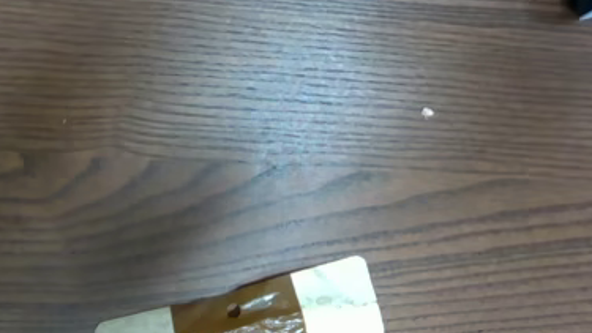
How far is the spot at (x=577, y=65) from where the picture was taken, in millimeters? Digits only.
310
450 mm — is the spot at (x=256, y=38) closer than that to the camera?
Yes.
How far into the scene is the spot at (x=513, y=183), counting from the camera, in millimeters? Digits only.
311
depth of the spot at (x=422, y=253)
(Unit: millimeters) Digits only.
303
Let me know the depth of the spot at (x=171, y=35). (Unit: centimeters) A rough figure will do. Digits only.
26
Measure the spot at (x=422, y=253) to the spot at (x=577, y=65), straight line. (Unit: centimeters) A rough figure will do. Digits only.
14
